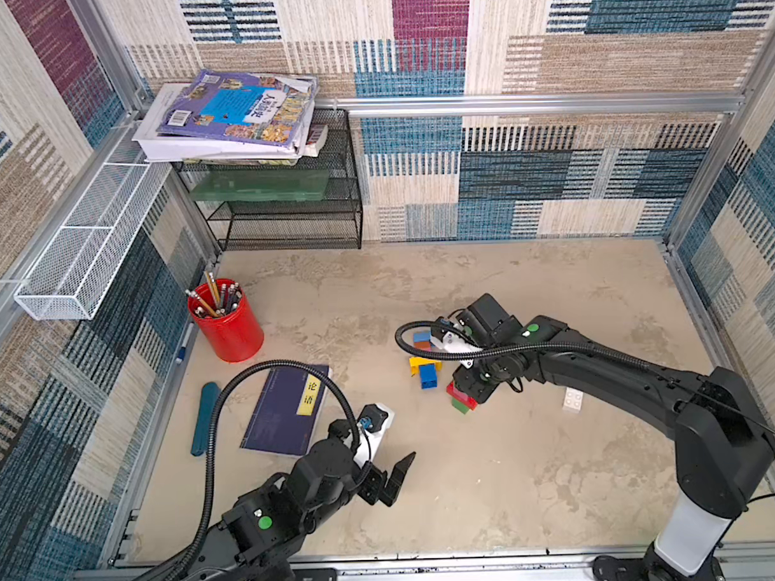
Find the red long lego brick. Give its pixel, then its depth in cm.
(473, 404), 92.4 cm
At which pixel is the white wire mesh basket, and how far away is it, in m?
(81, 261), 0.737 m
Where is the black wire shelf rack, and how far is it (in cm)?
(312, 203), 117.5 cm
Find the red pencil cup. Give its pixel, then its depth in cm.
(219, 306), 97.0 cm
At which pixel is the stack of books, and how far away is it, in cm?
(216, 119), 80.6 cm
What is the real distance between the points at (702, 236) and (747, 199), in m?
0.171
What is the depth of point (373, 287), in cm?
115.3
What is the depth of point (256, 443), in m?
0.900
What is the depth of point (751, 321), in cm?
99.5
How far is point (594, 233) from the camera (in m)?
1.273
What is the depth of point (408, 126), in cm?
102.6
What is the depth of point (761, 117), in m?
0.944
